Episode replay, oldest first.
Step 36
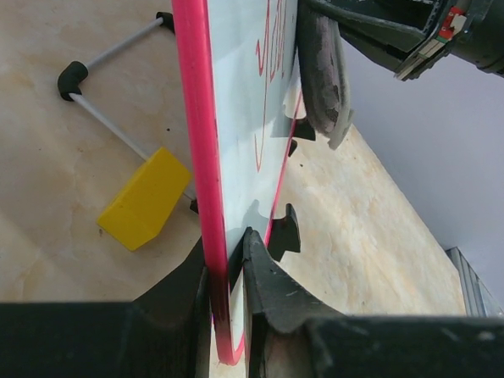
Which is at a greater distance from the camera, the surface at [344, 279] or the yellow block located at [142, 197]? The surface at [344, 279].
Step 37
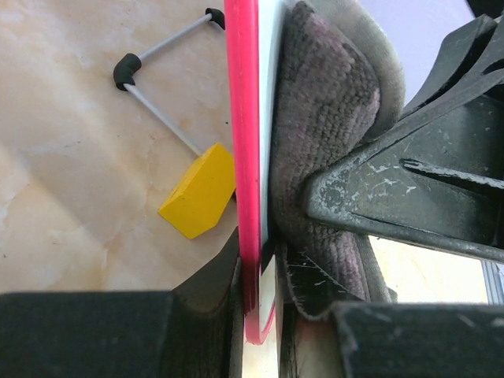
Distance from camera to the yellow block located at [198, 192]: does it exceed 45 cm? No.
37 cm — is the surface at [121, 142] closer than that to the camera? Yes.
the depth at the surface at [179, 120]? About 22.4 cm.
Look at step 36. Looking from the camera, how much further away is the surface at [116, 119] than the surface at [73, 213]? About 4.8 cm.
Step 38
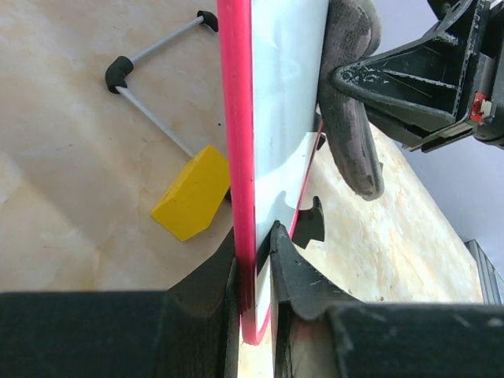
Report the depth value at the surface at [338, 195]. About 35.1 cm.
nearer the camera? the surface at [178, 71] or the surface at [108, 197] The surface at [108, 197].
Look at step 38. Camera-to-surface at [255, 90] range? About 8.3 cm.
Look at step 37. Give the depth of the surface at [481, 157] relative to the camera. About 11.5 cm.
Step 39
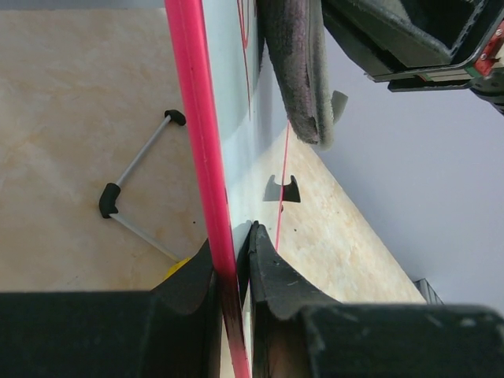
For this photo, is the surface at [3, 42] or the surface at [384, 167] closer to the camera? The surface at [3, 42].
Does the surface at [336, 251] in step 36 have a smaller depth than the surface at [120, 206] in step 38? No.
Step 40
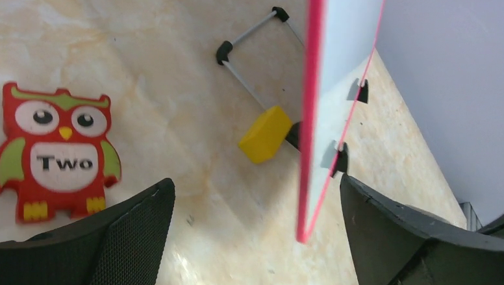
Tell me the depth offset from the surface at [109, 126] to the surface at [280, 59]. About 17.0 cm.
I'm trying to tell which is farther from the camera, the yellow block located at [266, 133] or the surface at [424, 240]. The yellow block located at [266, 133].
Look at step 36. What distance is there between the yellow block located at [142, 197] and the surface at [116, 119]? About 6.7 cm.
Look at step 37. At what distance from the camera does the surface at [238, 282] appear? About 9.5 cm.
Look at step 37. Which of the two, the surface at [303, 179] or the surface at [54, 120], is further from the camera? The surface at [54, 120].
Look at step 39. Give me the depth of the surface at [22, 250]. About 17.9 cm.
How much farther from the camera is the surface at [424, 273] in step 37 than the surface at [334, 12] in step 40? 29.0 cm.
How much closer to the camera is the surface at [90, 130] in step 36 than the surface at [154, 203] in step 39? 6.9 cm.
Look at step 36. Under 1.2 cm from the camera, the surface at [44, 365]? No.
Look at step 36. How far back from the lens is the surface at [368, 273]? About 38.3 cm.
